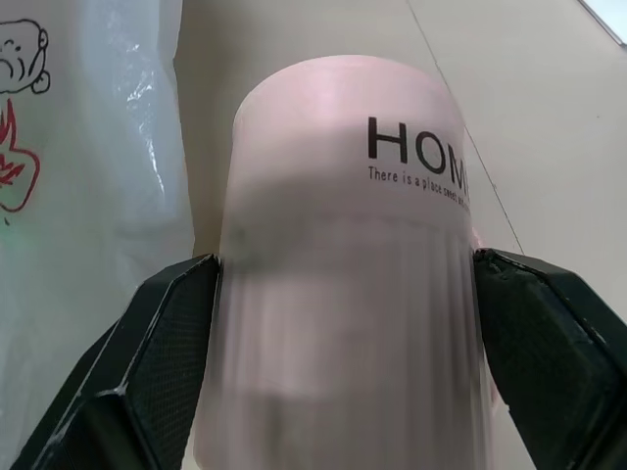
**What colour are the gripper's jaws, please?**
Black

**Determine the distance from the surface at x=317, y=292 to the surface at x=163, y=309. Measure in millimetres. Leave out the unit.**
30

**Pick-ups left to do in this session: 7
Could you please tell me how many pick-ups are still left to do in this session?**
There are 7 pick-ups left to do in this session.

**I'm trying to tell which is farther from the camera, the surface at x=421, y=112 or the surface at x=163, y=309.**
surface at x=421, y=112

**Give me the depth of the pink mug at x=342, y=273. Measure in millimetres. Leave out the unit.**
80

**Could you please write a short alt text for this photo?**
A robot gripper's jaws sit on either side of a ribbed cylindrical object, next to a plastic bag on a pale surface.

**Which is the closer of the two, the surface at x=382, y=326 or the surface at x=215, y=270?**
surface at x=382, y=326

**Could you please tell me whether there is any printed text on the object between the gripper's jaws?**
Yes, there is printed text on it.

